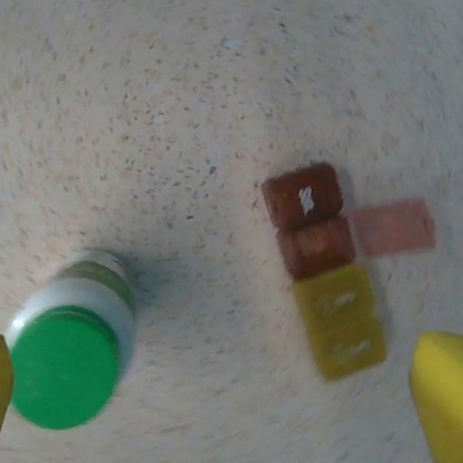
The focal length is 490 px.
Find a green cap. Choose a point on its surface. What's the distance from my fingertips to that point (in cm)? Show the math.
Where the fingertips would meet: pixel (210, 357), depth ≈ 9.3 cm
Green cap: pixel (66, 365), depth ≈ 16.8 cm
Ahead = object depth - fingertip depth = 16.8 - 9.3 = 7.5 cm
Right of the fingertips ≈ -4.8 cm
Down from the fingertips ≈ 3.1 cm
Straight-line distance = √(ahead² + right² + down²) = √(7.5² + (-4.8)² + 3.1²) = 9.4 cm
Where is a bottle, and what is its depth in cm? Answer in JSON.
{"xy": [71, 333], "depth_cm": 16.8}
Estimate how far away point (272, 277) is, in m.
0.28
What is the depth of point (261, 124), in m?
0.28
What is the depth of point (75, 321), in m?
0.17
